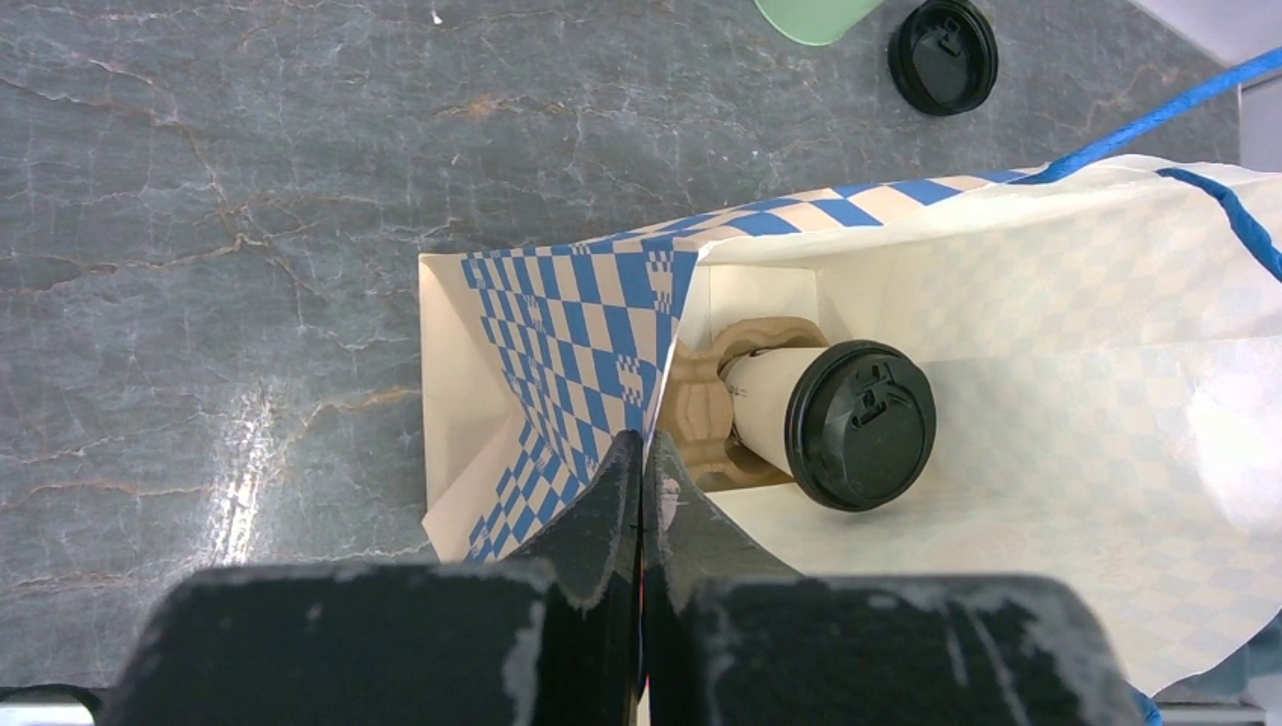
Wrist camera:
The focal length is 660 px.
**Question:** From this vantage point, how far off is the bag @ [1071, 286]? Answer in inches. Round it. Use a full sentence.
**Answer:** Relative to the camera, the bag @ [1071, 286] sits at a depth of 12 in.

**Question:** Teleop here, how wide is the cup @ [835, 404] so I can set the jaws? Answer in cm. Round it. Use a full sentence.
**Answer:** From the image, the width of the cup @ [835, 404] is estimated at 11 cm.

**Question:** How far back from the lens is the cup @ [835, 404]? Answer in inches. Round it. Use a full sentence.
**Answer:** The distance between the lens and the cup @ [835, 404] is 12 in.

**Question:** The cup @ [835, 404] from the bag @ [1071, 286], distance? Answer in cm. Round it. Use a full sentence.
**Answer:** The actual distance between the cup @ [835, 404] and the bag @ [1071, 286] is close to 12 cm.

